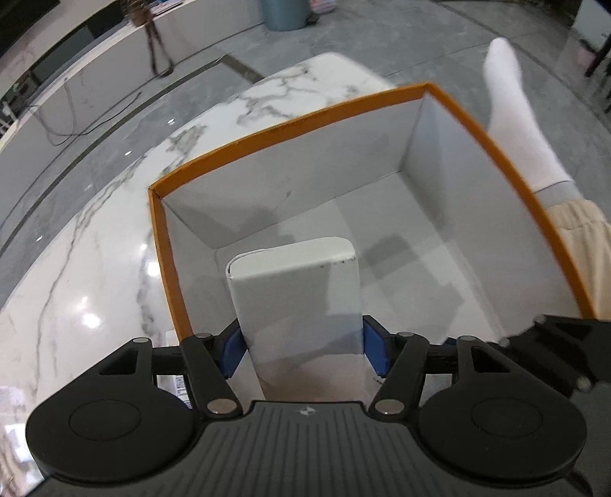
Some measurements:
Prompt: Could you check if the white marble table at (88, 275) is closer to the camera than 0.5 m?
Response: Yes

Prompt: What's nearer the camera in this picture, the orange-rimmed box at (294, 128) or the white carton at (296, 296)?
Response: The white carton is closer.

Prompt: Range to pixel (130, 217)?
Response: Roughly 0.286 m from the viewpoint.

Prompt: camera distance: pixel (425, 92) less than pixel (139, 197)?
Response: Yes

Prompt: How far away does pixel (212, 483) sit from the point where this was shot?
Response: That's 0.037 m.

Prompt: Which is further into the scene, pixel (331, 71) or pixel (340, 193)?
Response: pixel (331, 71)

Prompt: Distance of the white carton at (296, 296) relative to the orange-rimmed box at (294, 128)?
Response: About 0.113 m apart.

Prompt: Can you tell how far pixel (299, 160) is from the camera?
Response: Approximately 0.201 m.

